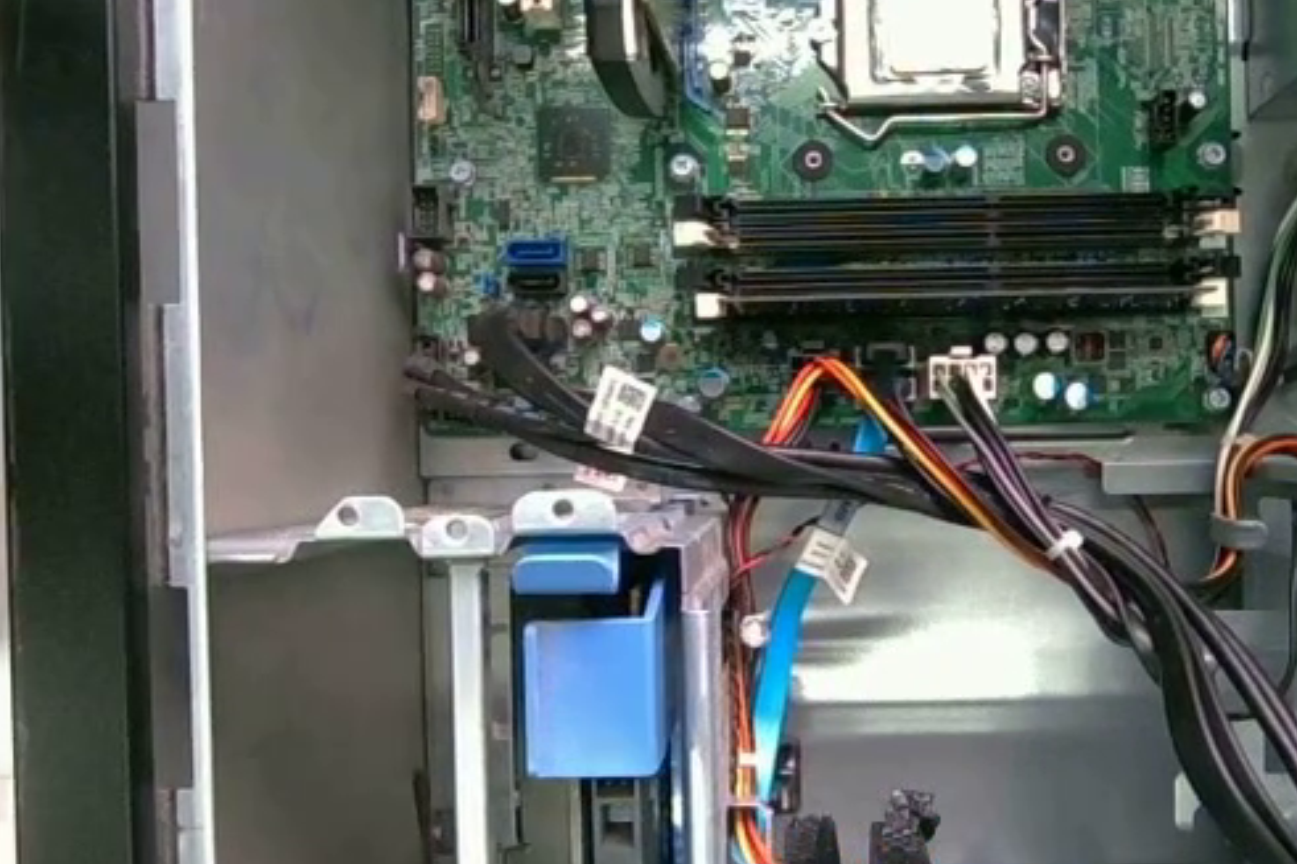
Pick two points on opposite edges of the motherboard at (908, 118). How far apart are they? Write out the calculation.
Physical span ≈ 24.3 cm
Edge pixels: (416, 118), (1229, 118)
Apparent span = 1229 − 416 = 813 px
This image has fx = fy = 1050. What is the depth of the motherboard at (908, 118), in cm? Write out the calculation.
Distance = focal length × physical span / apparent span = 1050 × 24.3 / 813 = 31.4 cm
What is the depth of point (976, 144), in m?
0.31
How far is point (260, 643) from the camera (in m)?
0.23
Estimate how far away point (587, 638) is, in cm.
17.4
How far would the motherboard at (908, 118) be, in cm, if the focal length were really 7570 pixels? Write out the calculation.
Distance = focal length × physical span / apparent span = 7570 × 24.3 / 813 = 226.3 cm
